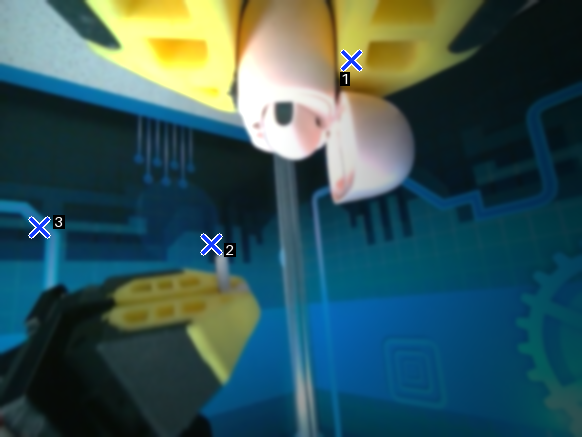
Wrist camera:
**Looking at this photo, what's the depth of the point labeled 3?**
The camera's distance to the point labeled 3 comes out to 57.5 centimetres.

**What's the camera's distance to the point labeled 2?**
Seen from the camera, the point labeled 2 lies at a depth of 76.7 centimetres.

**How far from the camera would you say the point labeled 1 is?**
Seen from the camera, the point labeled 1 lies at a depth of 6.4 centimetres.

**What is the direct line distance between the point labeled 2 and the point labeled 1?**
The distance separating the point labeled 2 and the point labeled 1 is roughly 73.1 centimetres.

